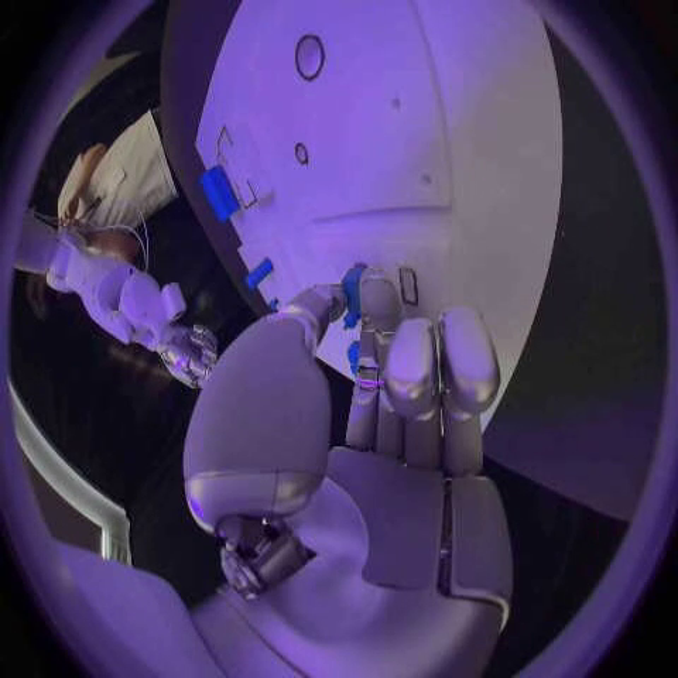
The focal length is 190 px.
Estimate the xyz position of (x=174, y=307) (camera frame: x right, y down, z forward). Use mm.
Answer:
(-292, -47, 261)

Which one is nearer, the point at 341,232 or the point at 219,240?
the point at 341,232

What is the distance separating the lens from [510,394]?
123mm

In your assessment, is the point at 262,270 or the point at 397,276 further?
the point at 262,270

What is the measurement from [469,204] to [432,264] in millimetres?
36

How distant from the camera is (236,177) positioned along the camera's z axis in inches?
5.95

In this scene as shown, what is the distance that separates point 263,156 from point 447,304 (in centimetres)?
17.8

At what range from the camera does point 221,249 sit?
0.46m

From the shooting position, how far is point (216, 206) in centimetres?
20.3

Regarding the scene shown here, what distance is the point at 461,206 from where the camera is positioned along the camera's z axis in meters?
0.07

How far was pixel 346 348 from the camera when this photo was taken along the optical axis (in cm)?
27.3

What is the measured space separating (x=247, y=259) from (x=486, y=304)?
0.33m

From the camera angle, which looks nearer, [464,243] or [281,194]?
[464,243]

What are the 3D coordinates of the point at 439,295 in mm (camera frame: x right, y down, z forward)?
(60, -22, 111)

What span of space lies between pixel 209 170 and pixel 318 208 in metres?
0.19

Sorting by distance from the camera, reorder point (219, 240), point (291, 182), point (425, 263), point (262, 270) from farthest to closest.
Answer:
point (219, 240)
point (262, 270)
point (291, 182)
point (425, 263)

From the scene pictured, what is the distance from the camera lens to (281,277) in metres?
0.25

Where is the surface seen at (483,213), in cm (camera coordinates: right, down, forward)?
(6.5, -4.7, 6.9)

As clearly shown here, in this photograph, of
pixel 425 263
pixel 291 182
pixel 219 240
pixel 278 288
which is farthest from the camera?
pixel 219 240

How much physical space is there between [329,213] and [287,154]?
0.05 m

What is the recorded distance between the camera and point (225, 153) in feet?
0.45

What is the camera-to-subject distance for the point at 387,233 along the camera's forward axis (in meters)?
0.11

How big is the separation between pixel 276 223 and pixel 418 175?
162 mm
